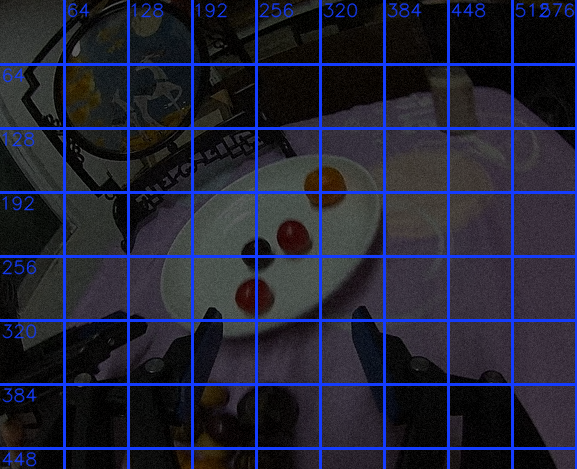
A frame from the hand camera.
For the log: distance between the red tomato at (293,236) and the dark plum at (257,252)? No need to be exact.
4 cm

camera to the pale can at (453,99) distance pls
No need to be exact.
27 cm

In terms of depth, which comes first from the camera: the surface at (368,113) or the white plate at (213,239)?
the white plate at (213,239)

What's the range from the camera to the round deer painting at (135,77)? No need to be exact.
35 cm

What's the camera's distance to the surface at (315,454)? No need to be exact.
13 cm

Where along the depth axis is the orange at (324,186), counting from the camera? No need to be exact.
28 cm

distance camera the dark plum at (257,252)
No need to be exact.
26 cm

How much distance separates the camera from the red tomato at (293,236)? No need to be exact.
25 cm

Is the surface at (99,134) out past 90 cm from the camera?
nope

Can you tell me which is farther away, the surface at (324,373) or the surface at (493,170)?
the surface at (493,170)

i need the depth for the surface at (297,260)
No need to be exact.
26 cm

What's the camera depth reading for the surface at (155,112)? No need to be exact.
40 cm

